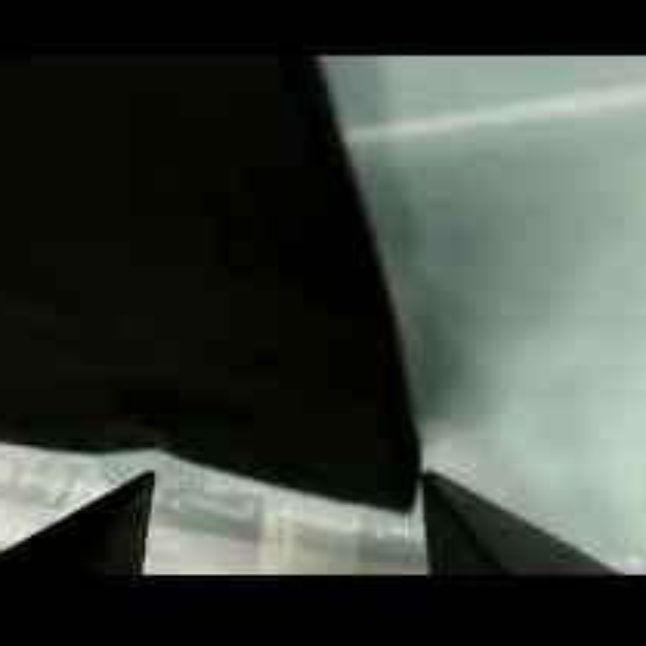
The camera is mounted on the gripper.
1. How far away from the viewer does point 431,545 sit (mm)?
187 millimetres
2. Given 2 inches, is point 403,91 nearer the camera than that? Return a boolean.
False
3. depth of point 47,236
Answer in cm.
17.9 centimetres
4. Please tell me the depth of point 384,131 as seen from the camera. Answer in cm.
13.2 centimetres
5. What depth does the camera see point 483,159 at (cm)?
13.1 centimetres
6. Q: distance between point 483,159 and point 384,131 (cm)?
1.8 centimetres
